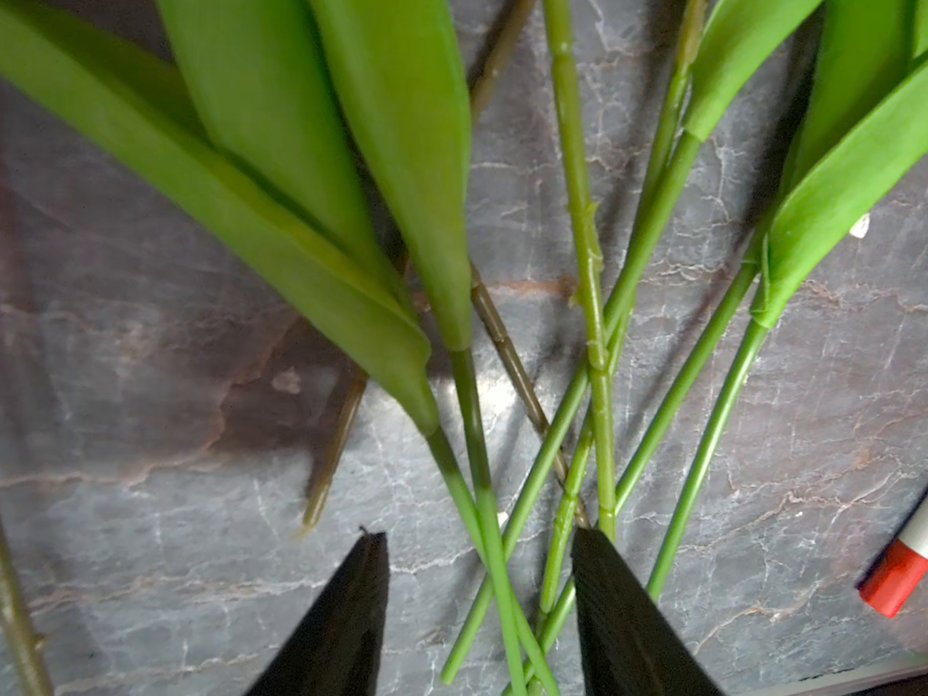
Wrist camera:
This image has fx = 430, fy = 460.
> To get the tool pointing straight at the thorned stem located at (578, 193), which way do I go and by how much? Answer in a sentence.
You point straight at the thorned stem located at (578, 193) after moving 20mm to the right and 67mm up.
